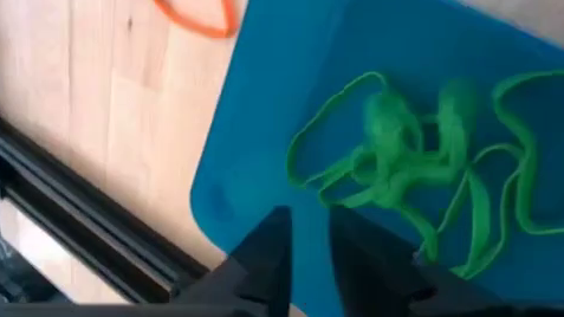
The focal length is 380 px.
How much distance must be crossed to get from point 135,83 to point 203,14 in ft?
0.256

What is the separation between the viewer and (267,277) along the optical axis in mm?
65

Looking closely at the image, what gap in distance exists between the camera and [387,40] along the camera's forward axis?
170 millimetres

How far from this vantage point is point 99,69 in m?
0.269

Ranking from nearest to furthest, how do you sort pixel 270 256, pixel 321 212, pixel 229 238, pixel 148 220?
pixel 270 256
pixel 229 238
pixel 321 212
pixel 148 220

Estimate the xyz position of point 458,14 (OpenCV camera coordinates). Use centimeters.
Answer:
(7.0, -5.7, 15.4)

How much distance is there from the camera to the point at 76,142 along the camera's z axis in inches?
12.40

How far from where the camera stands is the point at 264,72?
153 mm

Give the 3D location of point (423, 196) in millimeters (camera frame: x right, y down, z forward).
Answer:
(68, 18, 184)

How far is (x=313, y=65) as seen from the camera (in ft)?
0.618

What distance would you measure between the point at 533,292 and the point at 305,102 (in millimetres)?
139

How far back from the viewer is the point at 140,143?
27.5 centimetres

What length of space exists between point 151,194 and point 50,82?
127 mm

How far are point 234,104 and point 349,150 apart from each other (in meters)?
0.072

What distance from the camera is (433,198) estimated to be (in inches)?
7.21

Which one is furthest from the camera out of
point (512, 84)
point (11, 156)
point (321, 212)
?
point (11, 156)

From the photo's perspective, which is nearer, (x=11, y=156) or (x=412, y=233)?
(x=412, y=233)

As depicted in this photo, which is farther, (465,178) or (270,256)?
(465,178)

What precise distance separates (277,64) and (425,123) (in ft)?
0.230

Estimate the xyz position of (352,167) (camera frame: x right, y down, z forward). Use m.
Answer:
(0.035, 0.004, 0.192)

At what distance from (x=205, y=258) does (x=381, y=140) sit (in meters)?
0.171

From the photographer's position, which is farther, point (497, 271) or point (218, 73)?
point (218, 73)

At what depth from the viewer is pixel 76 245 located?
33.6 centimetres
